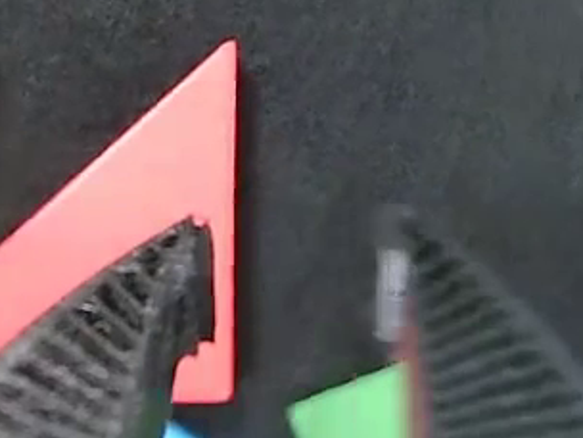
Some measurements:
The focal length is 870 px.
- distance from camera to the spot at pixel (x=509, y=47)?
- Looking through the camera, the spot at pixel (x=509, y=47) is about 17.8 centimetres away.
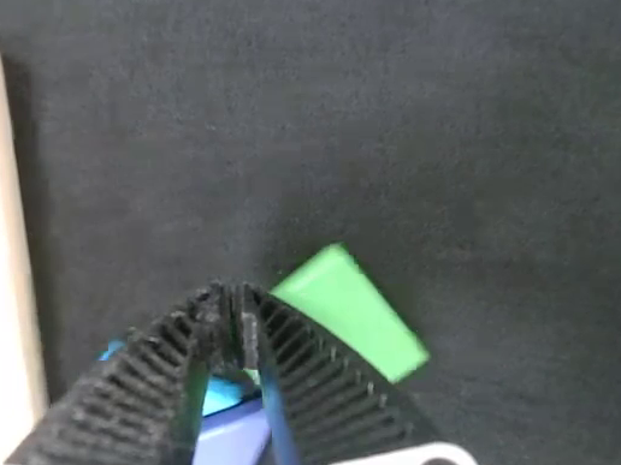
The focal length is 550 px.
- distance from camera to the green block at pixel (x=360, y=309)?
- Looking through the camera, the green block at pixel (x=360, y=309) is about 12.6 centimetres away.
